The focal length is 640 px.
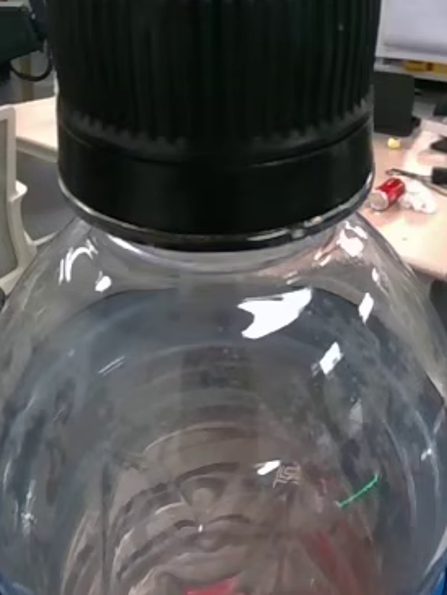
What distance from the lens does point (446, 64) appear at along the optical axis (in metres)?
5.56

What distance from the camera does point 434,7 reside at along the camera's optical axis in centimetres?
520.7

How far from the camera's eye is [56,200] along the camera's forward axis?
3422 mm

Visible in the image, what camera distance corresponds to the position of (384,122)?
209.4cm

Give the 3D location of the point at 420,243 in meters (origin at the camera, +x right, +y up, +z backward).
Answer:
(0.428, 0.120, -1.379)

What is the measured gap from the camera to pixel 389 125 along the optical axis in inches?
82.45

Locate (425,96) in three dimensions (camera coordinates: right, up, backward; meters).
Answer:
(1.874, 1.870, -5.773)

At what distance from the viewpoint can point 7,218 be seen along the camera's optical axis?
179.5 cm

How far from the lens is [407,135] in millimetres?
2090

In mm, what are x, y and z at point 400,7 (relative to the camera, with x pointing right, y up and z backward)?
(1542, 2527, -5334)

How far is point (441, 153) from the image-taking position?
1.95m

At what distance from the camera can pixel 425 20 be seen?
208.35 inches
